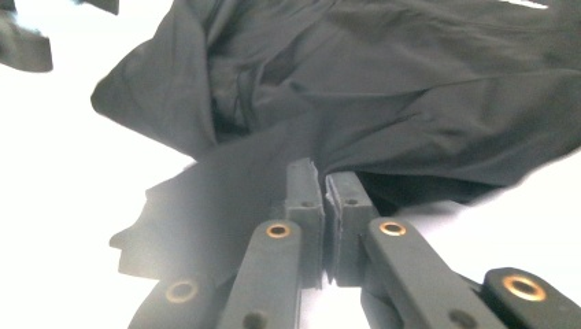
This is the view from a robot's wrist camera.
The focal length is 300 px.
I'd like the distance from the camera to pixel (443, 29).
approx. 0.222 metres
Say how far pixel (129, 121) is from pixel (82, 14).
approx. 0.207 metres
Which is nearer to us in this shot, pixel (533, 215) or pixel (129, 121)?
pixel (533, 215)
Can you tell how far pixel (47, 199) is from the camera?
approx. 0.182 metres
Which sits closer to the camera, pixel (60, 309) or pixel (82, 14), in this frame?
pixel (60, 309)
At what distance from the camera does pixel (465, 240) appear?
approx. 0.137 metres
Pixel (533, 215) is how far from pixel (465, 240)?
approx. 0.035 metres
